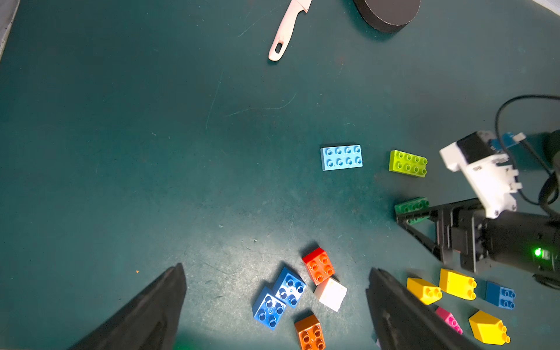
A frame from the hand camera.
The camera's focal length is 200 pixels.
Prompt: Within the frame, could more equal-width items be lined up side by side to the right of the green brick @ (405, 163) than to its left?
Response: No

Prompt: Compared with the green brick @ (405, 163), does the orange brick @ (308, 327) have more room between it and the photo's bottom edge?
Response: No

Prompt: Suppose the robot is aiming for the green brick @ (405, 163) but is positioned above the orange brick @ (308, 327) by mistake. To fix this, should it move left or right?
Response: Right

